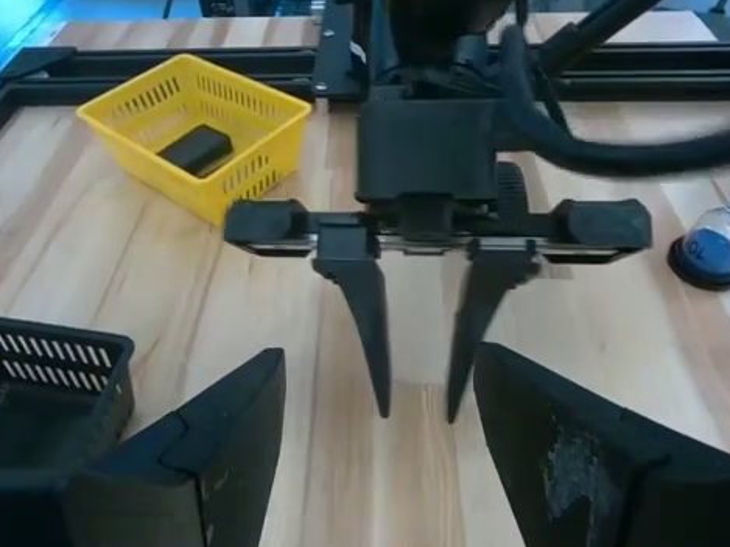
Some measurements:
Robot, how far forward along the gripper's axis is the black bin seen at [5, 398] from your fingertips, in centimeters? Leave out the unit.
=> 15.2
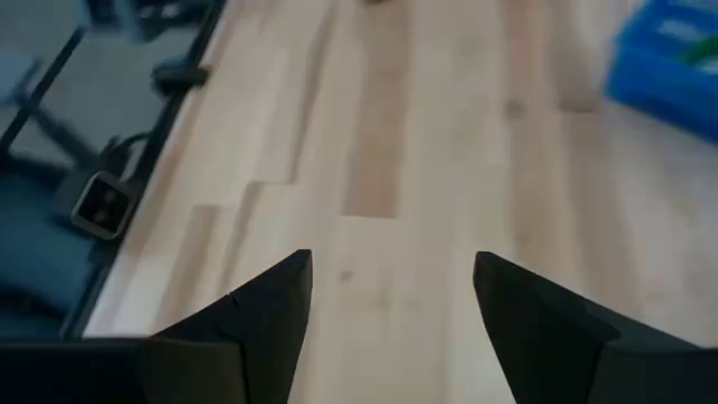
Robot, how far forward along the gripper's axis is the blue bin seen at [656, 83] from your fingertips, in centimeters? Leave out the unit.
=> 20.0
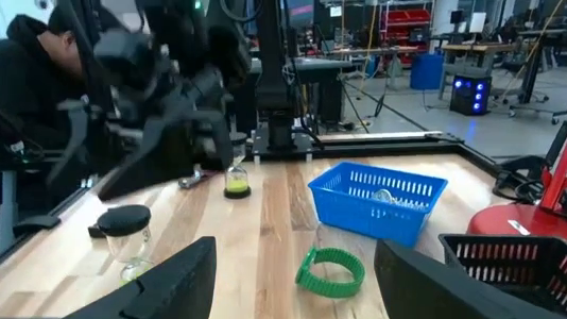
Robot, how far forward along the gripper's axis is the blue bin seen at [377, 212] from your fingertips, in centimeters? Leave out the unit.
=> 28.9
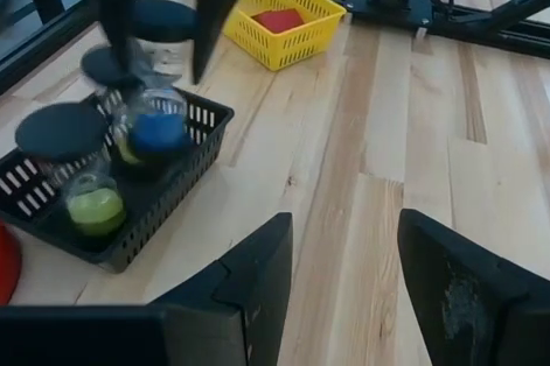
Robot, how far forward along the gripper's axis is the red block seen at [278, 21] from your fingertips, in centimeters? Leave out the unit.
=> 41.3
